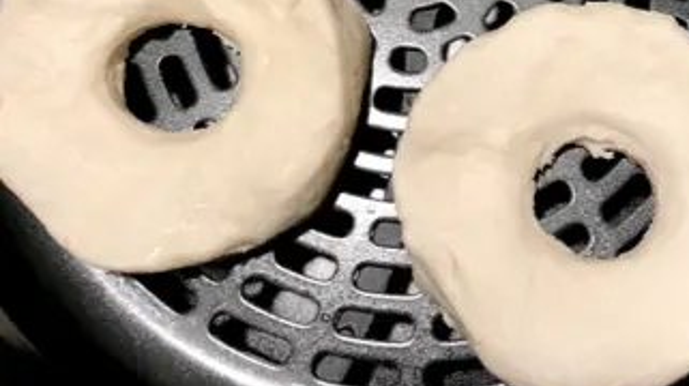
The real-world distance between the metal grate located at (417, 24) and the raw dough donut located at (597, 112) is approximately 52 mm.
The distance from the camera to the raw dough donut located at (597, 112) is 392 mm.
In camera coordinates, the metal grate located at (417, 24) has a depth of 427 mm.
